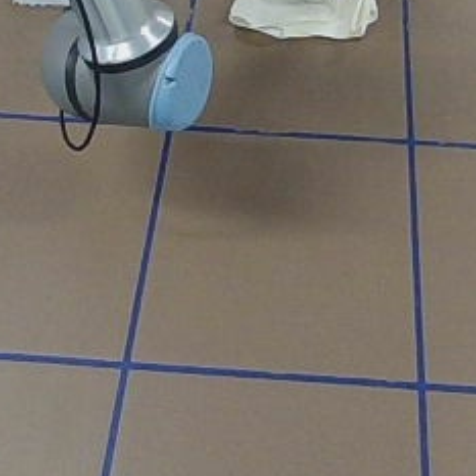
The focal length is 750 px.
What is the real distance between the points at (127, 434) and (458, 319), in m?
0.475
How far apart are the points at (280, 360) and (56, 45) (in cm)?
50.8
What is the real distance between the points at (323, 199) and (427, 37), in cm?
40.1
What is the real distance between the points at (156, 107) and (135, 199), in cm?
35.9
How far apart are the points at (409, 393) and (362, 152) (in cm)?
39.2
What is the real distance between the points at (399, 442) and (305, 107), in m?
0.557
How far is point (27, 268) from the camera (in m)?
1.105
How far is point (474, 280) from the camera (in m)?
1.097
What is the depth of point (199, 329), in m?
1.051
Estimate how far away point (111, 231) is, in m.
1.143
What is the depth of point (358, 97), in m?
1.293
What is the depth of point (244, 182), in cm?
119.3
